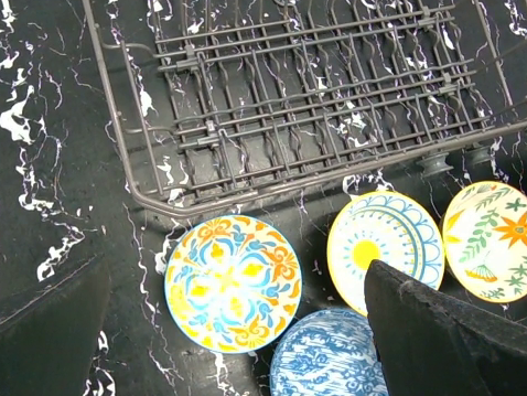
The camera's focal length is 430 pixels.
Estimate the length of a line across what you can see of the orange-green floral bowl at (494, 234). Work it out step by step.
Real size ≈ 12.3 cm
Edge pixels: (485, 182), (506, 303)
Size in the image = sqrt((506 - 485)^2 + (303 - 182)^2) = 123 px
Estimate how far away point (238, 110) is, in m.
0.454
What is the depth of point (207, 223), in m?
0.379
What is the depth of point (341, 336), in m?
0.427
